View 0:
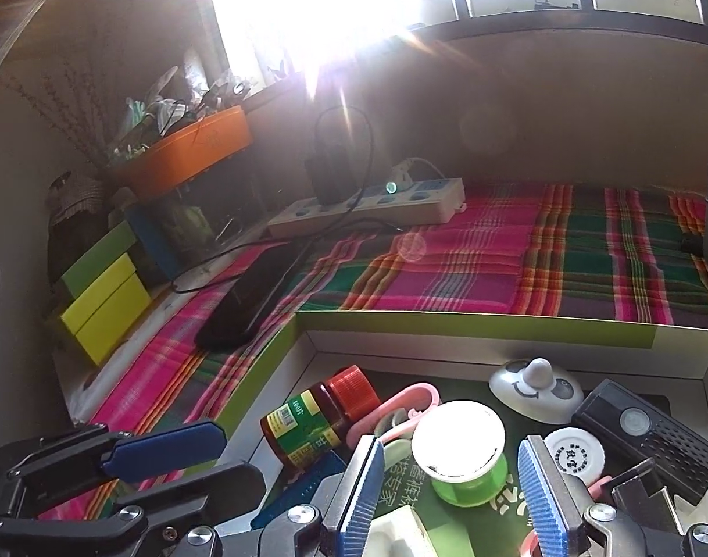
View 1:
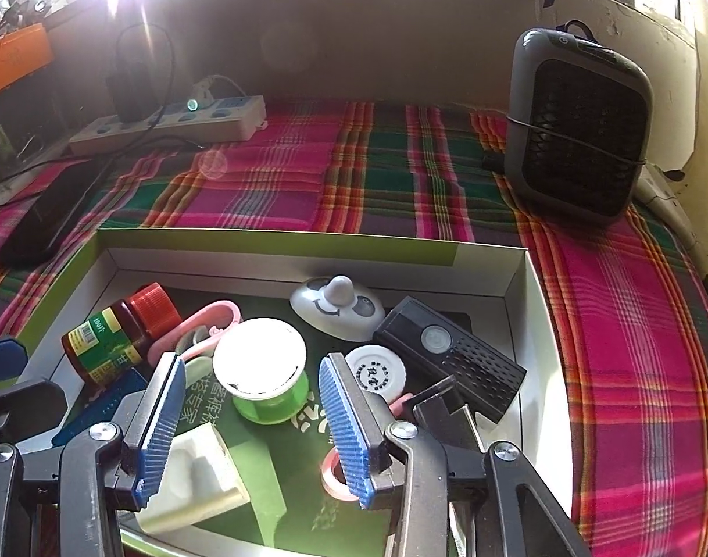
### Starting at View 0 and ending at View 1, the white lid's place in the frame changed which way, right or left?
left

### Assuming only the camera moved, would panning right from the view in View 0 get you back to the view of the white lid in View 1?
yes

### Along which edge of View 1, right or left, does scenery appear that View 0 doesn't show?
right

